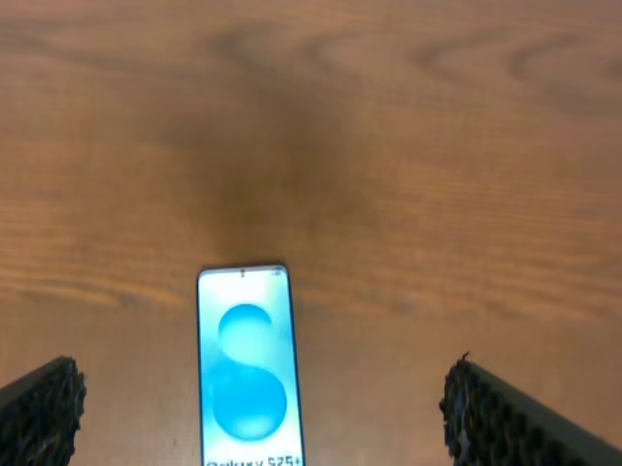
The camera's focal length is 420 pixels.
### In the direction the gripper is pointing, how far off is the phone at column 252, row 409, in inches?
approximately 6.1 in

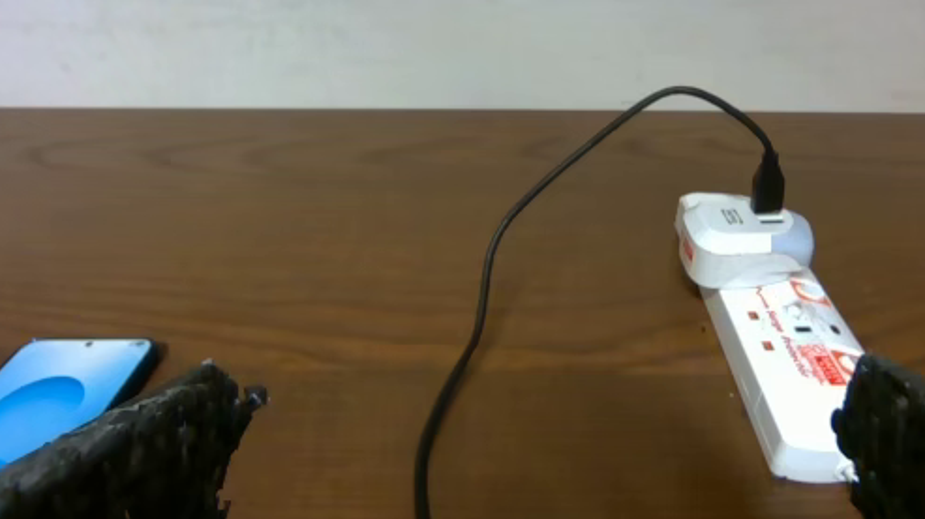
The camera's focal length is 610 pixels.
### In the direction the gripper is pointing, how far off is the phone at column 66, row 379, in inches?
approximately 6.7 in

